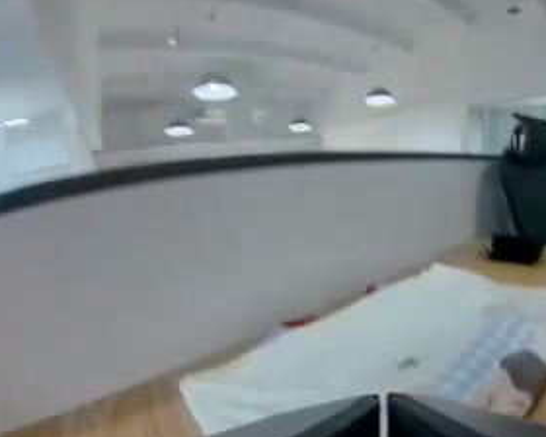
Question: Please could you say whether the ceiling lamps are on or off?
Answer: They are on.

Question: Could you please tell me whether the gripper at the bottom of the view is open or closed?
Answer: It looks closed or nearly closed.

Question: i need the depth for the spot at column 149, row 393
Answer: Depth: 0.34 meters.

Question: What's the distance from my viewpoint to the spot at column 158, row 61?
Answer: About 5.10 meters.

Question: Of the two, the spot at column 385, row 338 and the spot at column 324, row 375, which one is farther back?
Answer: The spot at column 385, row 338 is deeper.

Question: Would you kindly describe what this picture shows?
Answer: A wide-angle view shows a wooden surface with a white cloth and a blue-and-white checked item on it, in front of a pale grey partition with a dark top edge, with lit lamps hanging from a white ceiling and a dark gripper at the bottom edge.

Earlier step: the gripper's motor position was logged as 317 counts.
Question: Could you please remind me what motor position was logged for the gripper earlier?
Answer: The gripper's motor position was logged as 317 counts.

